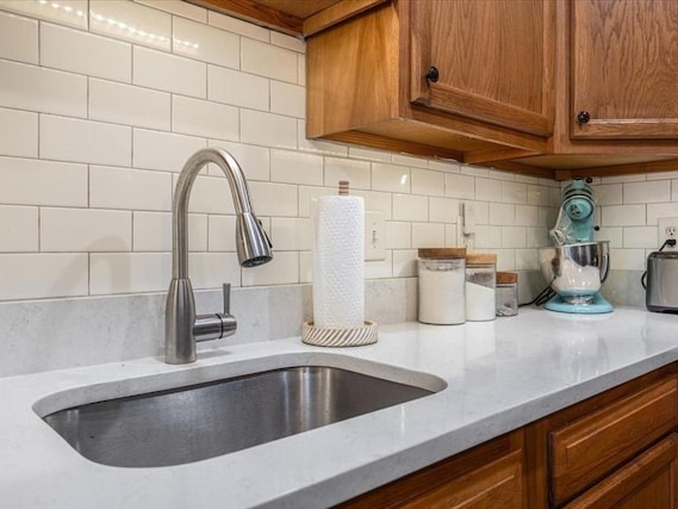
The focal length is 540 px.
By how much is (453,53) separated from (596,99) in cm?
58

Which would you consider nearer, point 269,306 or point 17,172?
point 17,172

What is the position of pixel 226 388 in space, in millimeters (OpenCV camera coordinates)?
(-204, 243, 997)

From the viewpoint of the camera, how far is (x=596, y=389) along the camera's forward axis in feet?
2.92

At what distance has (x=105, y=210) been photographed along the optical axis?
3.21ft

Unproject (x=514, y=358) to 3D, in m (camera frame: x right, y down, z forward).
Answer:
(0.33, 0.20, 1.02)

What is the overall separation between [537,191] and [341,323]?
1168 millimetres

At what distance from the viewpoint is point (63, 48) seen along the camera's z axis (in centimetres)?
94

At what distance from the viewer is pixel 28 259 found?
901 millimetres

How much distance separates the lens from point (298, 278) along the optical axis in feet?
4.13

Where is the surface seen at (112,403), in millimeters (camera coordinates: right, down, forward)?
(-359, 236, 872)

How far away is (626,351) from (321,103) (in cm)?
84

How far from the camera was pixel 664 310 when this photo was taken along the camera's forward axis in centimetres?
166

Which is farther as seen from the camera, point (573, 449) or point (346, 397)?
point (346, 397)

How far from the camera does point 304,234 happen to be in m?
1.27

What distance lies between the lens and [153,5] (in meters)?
1.04

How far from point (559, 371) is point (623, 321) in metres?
0.73

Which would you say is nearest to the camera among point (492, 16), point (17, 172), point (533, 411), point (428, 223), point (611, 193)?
point (533, 411)

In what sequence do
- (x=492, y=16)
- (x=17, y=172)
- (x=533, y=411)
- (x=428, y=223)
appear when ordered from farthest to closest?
(x=428, y=223) → (x=492, y=16) → (x=17, y=172) → (x=533, y=411)

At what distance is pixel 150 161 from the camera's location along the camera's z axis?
103cm

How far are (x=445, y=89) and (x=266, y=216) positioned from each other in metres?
0.47

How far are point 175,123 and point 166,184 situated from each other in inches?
4.8

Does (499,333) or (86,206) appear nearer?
(86,206)
